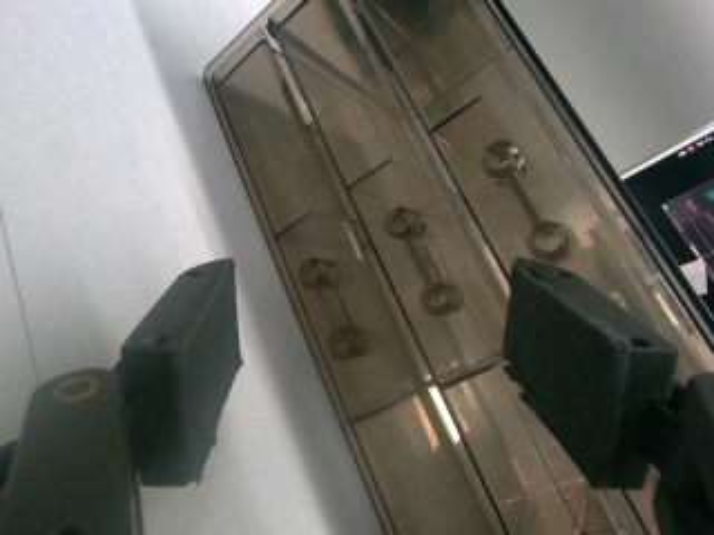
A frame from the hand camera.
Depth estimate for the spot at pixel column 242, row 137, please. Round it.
Looks like 7 inches.
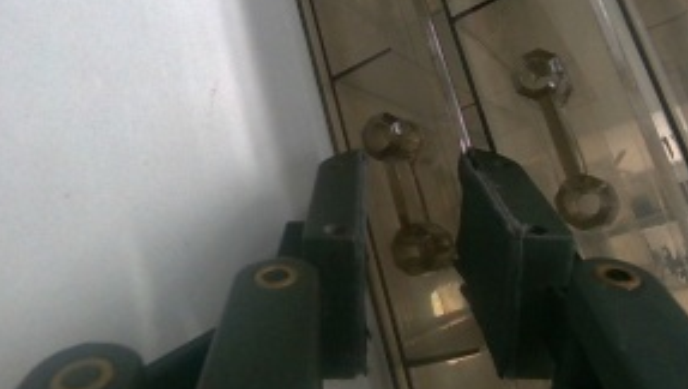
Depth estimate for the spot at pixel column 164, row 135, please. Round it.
Looks like 3 inches.
